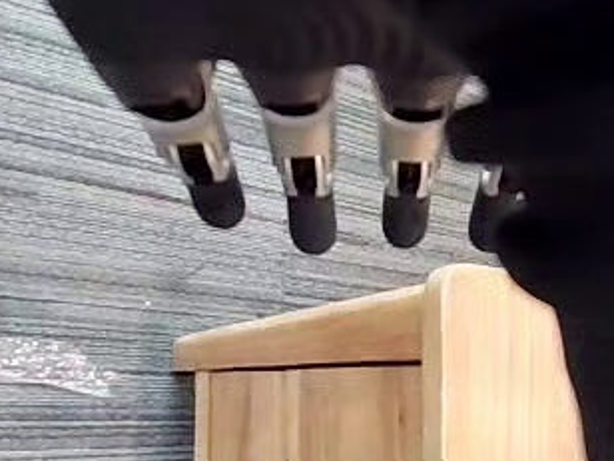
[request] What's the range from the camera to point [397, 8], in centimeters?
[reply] About 6.9 cm.
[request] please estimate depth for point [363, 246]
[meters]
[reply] Depth: 0.715 m.
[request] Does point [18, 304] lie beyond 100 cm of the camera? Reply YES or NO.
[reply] NO
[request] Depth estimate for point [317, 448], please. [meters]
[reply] It's 0.317 m away.
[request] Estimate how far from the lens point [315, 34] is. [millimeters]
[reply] It's about 82 mm away.
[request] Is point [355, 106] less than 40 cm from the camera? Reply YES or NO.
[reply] NO
